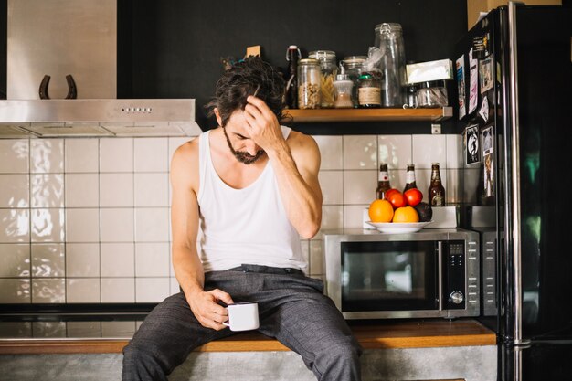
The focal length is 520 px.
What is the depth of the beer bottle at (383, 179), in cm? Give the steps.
Edges: (385, 163), (381, 199)
Real size ~ 15.1 cm
Size in the image = sqrt((385 - 381)**2 + (199 - 163)**2) = 36 px
Depth = focal length * real size / size in the image = 520 * 15.1 / 36 = 218.1 cm
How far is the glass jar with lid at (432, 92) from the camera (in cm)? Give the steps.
Edges: (415, 94), (448, 94)
Real size ~ 13.1 cm
Size in the image = 448 - 415 = 33 px
Depth = focal length * real size / size in the image = 520 * 13.1 / 33 = 206.4 cm
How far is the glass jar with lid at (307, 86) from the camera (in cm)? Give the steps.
Edges: (309, 58), (309, 109)
Real size ~ 20.1 cm
Size in the image = 109 - 58 = 51 px
Depth = focal length * real size / size in the image = 520 * 20.1 / 51 = 204.9 cm
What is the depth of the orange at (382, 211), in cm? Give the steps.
Edges: (368, 211), (393, 211)
Real size ~ 9.5 cm
Size in the image = 393 - 368 = 25 px
Depth = focal length * real size / size in the image = 520 * 9.5 / 25 = 197.6 cm
